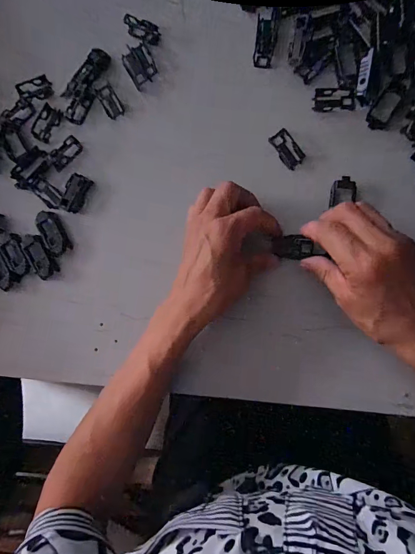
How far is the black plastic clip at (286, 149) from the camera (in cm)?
35.7
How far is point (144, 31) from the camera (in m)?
0.377
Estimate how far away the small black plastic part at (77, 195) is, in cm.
38.0
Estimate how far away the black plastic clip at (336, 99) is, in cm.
35.5
